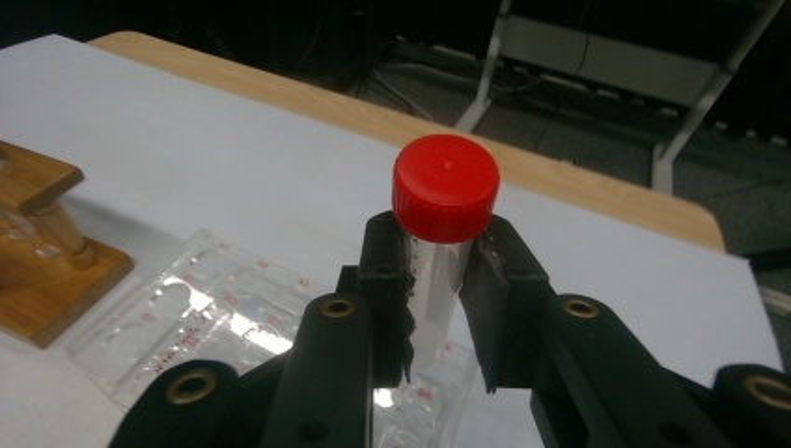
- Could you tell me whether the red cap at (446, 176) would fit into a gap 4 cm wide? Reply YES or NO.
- YES.
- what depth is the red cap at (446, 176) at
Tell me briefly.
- Estimated at 6.7 cm.
